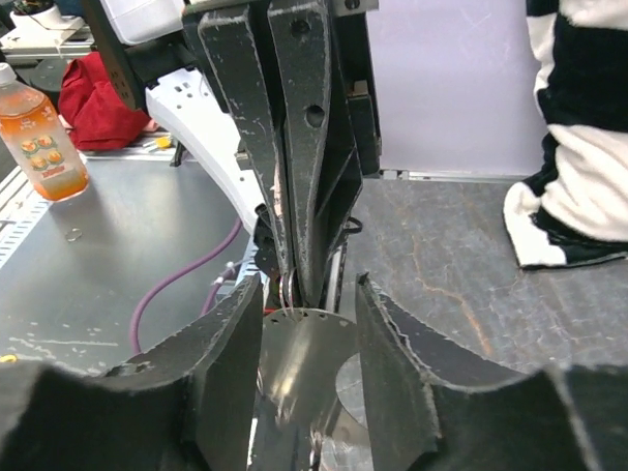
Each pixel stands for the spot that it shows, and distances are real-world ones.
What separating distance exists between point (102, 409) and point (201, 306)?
51.8 centimetres

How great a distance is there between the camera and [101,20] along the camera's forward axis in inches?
17.12

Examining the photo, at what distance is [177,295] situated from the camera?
1.827 feet

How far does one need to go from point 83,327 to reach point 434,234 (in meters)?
0.457

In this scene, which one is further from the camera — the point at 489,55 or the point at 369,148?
the point at 489,55

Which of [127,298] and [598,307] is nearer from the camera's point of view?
[598,307]

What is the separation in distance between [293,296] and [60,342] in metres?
0.446

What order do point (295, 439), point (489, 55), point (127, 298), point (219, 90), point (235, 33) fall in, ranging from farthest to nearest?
point (489, 55) > point (127, 298) > point (295, 439) > point (219, 90) > point (235, 33)

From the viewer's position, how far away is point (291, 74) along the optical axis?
0.173 m

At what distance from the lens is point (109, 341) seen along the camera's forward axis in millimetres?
515

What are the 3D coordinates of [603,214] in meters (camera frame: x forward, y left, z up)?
(0.518, -0.338, 0.024)

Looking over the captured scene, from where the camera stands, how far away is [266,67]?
0.177m

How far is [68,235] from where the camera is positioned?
25.36 inches

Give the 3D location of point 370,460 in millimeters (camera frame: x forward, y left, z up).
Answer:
(411, -52, -207)

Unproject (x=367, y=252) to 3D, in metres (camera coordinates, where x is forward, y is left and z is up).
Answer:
(0.589, -0.071, -0.022)

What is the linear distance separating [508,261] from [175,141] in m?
0.580

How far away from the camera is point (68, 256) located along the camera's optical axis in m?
0.615

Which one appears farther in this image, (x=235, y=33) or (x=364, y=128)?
(x=364, y=128)

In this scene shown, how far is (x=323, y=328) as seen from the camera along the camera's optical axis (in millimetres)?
183

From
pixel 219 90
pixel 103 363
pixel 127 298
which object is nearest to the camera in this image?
pixel 219 90

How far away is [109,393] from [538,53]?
2.058 ft

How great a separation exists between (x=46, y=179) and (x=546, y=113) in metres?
0.697

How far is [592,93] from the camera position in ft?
1.571
